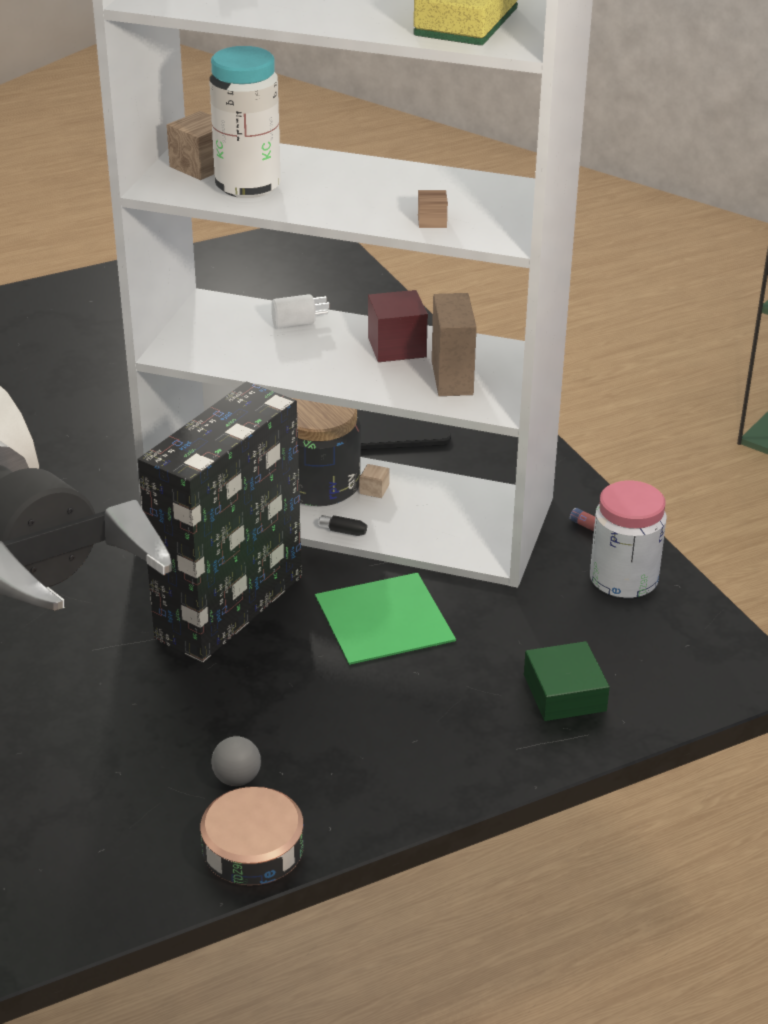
<question>Any idea how far the point at (749, 793) is from the cube seen at (397, 326), in m?</question>
<answer>about 1.32m</answer>
<question>Any idea how far the block seen at (432, 208) is from the charger seen at (297, 310), in m?</question>
<answer>about 0.25m</answer>
<question>Any idea how far the ball seen at (236, 761) is from the point at (613, 570), in m?</question>
<answer>about 0.44m</answer>
